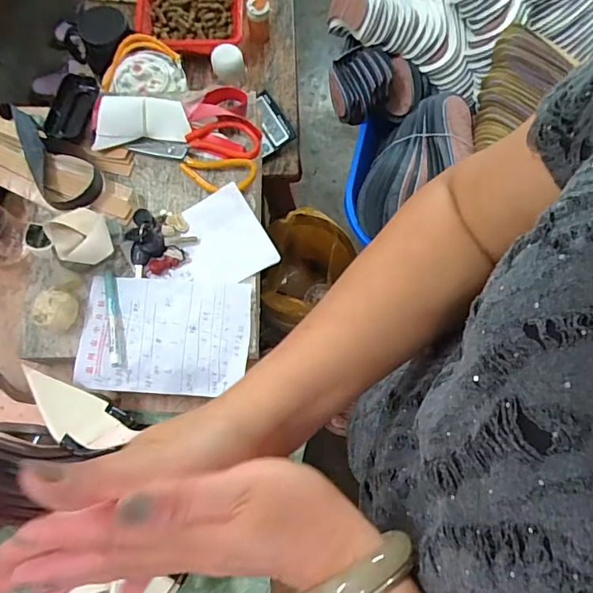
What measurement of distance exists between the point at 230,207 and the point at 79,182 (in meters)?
0.216

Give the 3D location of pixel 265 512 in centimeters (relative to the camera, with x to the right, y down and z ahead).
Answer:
(-1.5, 10.3, 22.0)

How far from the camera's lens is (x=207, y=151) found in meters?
0.658

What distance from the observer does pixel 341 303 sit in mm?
301

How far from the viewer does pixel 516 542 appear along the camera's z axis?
0.567 ft

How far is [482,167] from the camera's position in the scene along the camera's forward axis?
1.027ft

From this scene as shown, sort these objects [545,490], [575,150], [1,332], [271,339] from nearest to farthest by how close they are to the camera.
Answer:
[545,490]
[575,150]
[1,332]
[271,339]

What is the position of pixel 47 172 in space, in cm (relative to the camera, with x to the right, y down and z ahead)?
(-34.5, -17.2, 64.2)

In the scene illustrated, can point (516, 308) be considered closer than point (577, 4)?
Yes

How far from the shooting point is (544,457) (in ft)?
0.536

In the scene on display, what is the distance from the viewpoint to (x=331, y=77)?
86.8 cm

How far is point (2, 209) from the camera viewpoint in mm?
664

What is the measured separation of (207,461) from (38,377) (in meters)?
0.383

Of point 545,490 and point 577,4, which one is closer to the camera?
point 545,490

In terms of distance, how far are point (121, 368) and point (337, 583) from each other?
0.432m

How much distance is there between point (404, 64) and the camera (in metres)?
0.805

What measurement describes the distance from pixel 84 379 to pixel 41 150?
33.2 cm

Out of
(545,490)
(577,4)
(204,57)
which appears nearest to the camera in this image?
(545,490)

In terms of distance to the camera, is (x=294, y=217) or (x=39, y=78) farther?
(x=39, y=78)

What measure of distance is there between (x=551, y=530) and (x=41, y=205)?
2.229 feet

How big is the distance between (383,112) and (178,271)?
1.583 feet

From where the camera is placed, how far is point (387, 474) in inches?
12.42

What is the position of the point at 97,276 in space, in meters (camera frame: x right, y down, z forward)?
(-0.260, -0.026, 0.606)
